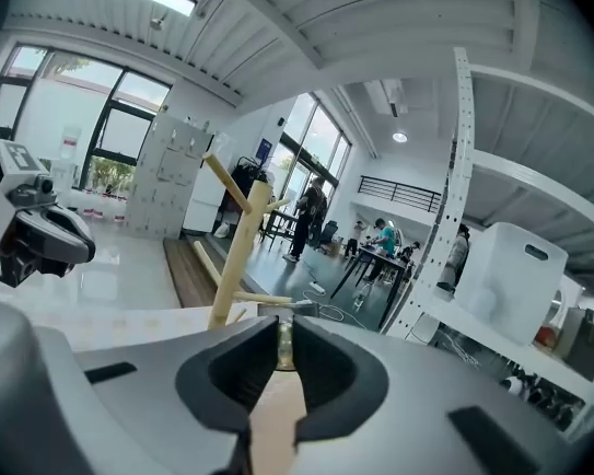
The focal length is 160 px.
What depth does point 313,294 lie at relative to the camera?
1.899 meters

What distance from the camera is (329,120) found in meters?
4.385

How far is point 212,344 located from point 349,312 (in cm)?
198.6

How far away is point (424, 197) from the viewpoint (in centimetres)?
463.6

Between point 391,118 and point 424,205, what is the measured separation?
2.875 metres

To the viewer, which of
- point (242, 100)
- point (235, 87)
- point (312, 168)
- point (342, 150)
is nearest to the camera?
point (235, 87)

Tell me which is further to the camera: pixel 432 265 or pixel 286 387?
pixel 432 265

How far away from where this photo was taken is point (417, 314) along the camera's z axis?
1.168 ft

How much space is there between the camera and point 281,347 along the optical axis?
9.9cm

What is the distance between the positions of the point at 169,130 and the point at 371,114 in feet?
17.110

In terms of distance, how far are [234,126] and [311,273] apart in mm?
2991

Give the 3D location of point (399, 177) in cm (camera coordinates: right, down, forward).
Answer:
(361.2, -206.2, 513.3)

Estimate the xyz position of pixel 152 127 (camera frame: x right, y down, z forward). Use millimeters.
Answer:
(-1948, -1519, 1519)

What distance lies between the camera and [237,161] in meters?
2.889

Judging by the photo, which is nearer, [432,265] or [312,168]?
[432,265]

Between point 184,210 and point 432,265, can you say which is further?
point 184,210

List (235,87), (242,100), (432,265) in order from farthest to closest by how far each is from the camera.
(242,100) > (235,87) > (432,265)

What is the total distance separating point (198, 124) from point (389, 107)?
4675 mm

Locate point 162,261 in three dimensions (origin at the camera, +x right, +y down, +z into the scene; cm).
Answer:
(-170.6, 30.6, 171.4)

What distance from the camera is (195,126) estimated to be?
2008mm

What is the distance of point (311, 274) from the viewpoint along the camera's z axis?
2628 millimetres

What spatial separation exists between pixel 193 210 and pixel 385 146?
21.001ft

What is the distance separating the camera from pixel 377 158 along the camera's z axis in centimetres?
567.7
